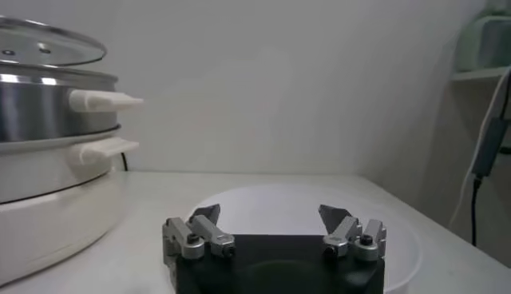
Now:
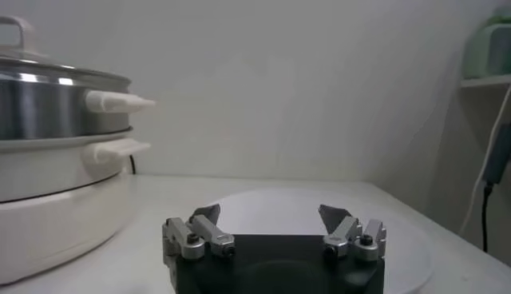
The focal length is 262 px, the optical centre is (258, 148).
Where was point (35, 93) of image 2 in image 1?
[16, 94]
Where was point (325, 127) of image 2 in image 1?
[318, 122]
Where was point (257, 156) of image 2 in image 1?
[250, 152]
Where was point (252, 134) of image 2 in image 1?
[245, 130]
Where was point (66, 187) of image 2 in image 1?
[52, 189]
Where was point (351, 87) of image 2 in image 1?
[344, 81]
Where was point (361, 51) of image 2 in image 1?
[353, 45]
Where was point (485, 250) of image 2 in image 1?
[474, 244]
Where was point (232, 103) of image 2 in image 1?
[224, 98]
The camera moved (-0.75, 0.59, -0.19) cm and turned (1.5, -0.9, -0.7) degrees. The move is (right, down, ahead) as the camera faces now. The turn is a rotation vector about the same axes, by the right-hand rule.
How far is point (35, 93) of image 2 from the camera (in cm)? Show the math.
In image 1: (16, 94)
Lens distortion: small
Corrected for the turn = (16, 94) rotated by (-1.5, 0.9, 0.7) degrees = (25, 99)
Shift in x = 25 - 35 = -10 px
Pixels from centre = 25 - 258 = -233 px
Depth = (focal length × move right - pixels from centre × move ahead) / shift = (262 × (-0.75) - (-233) × (-0.19)) / (-10) = (-196.5 - 44.27) / (-10) = -240.77 / (-10) = 24.1 cm
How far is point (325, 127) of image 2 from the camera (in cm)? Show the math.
In image 1: (318, 122)
Lens distortion: small
Corrected for the turn = (318, 122) rotated by (-1.5, 0.9, 0.7) degrees = (322, 130)
Shift in x = 322 - 325 = -3 px, too small to triangulate
Estimated depth ≈ 67.9 cm
